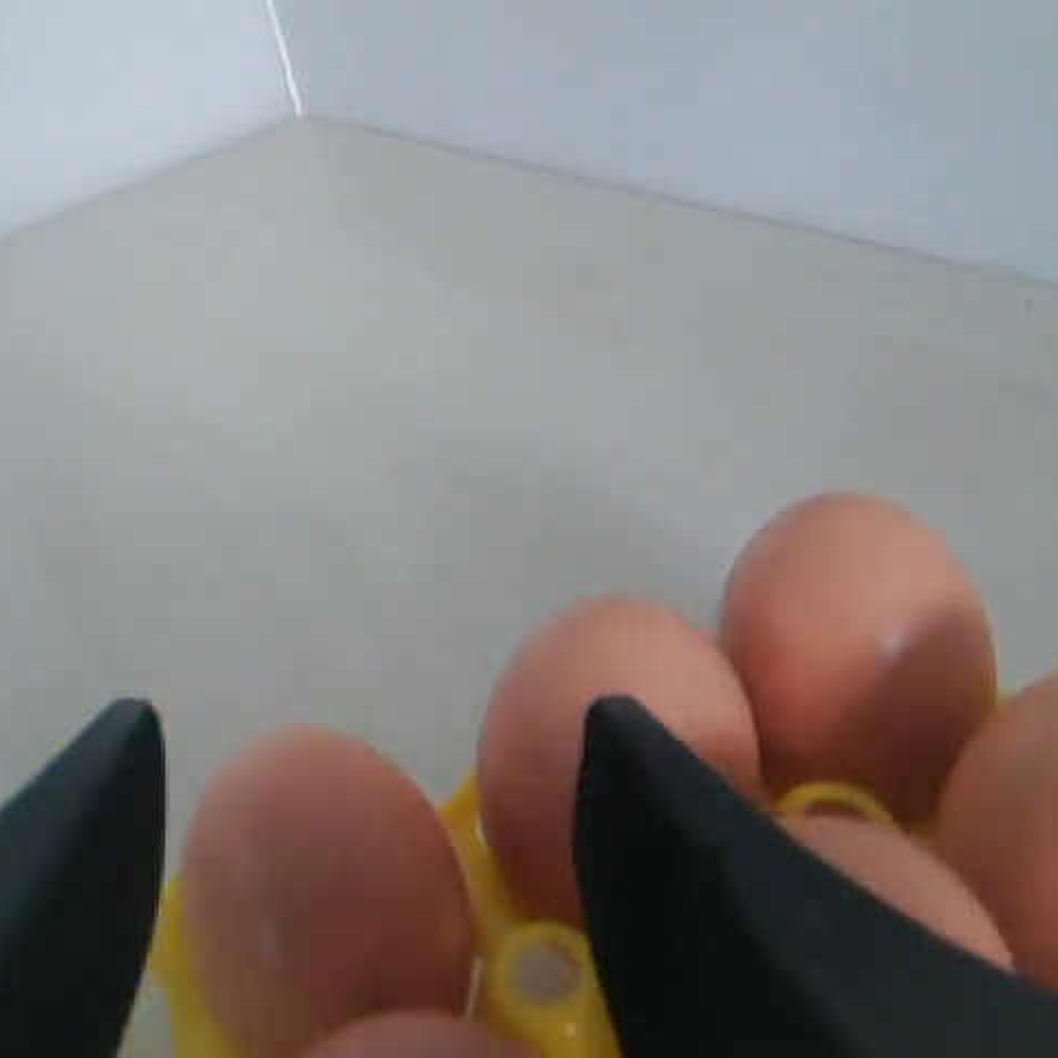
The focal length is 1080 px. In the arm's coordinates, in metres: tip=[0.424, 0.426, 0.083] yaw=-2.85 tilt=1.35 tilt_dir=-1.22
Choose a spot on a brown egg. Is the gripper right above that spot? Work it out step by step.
Brown egg: at (854, 627)
Going straight down, the gripper lands at: (437, 951)
Gap right in the picture ≈ 0.067 m
Gap up in the picture ≈ 0.043 m
Picture right, in the arm's axes = (cos(yaw), sin(yaw)) = (cos(-2.85), sin(-2.85)) = (-0.958, -0.287)
Picture up, in the arm's axes = (-sin(yaw), cos(yaw)) = (0.287, -0.958)
Move = gap right × picture right + gap up × picture up = 0.067 × (-0.958, -0.287) + 0.043 × (0.287, -0.958) = (-0.052, -0.060) m
New position = tip + move = (0.424, 0.426) + (-0.052, -0.060) = (0.372, 0.366) m
Length of the move = √((-0.052)² + (-0.060)²) = 0.079 m
Lined up (within 0.02 m)? 0.079 ≥ 0.02, so no
